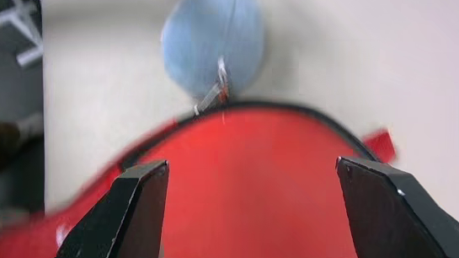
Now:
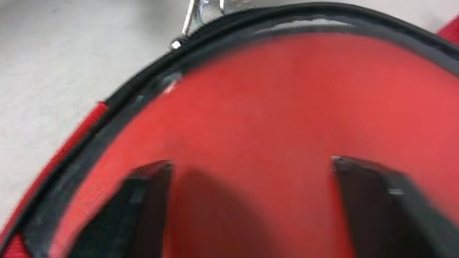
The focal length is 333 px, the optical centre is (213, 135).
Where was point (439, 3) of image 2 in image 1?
[383, 125]
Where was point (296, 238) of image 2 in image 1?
[244, 216]
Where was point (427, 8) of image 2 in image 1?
[375, 126]
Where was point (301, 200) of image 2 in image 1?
[254, 200]
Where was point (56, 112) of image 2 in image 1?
[138, 113]
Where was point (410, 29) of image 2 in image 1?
[352, 135]
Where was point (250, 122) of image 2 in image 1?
[243, 155]
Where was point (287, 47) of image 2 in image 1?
[279, 122]
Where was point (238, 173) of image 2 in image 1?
[228, 177]
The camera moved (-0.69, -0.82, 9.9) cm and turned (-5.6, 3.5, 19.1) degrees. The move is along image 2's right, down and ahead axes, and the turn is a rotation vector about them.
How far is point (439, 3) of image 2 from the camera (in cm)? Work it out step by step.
Match in image 1: (383, 125)
Lens distortion: small
Corrected for the turn = (383, 125) rotated by (5.6, -3.5, -19.1) degrees = (343, 42)
Parallax in x = 343 - 439 = -96 px
Pixels from centre = 343 - 213 = 130 px
Depth = (focal length · move right - pixels from centre · move ahead) / parallax = (333 · (-0.69) - 130 · 9.9) / (-96) = (-229.77 - 1287) / (-96) = -1516.77 / (-96) = 15.8 cm
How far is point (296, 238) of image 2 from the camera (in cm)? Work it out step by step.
Match in image 1: (244, 216)
Lens distortion: small
Corrected for the turn = (244, 216) rotated by (5.6, -3.5, -19.1) degrees = (242, 172)
Parallax in y = 172 - 238 = -66 px
Pixels from centre = 172 - 135 = 37 px
Depth = (focal length · move down - pixels from centre · move ahead) / parallax = (333 · (-0.82) - 37 · 9.9) / (-66) = (-273.06 - 366.3) / (-66) = -639.36 / (-66) = 9.7 cm
